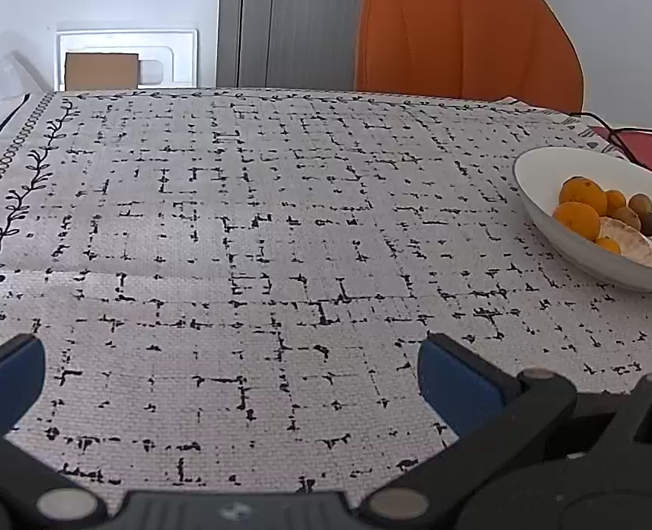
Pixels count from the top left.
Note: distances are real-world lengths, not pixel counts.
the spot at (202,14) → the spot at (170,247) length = 153.4 cm.
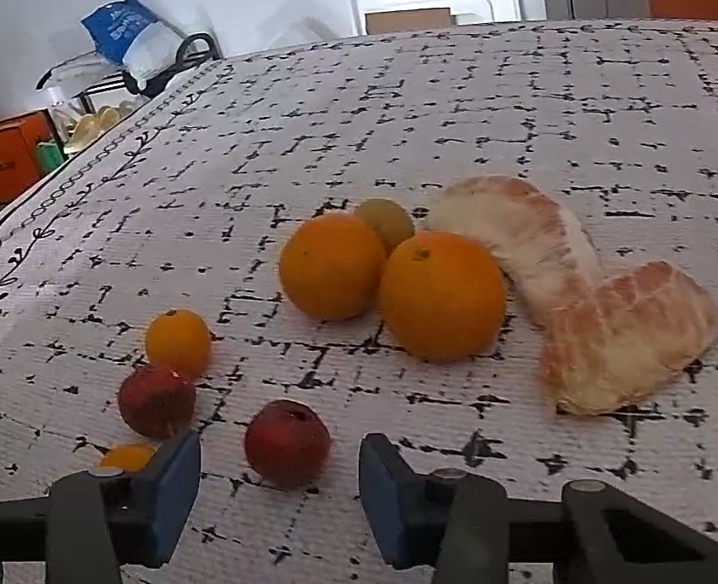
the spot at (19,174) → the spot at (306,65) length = 216.0 cm.
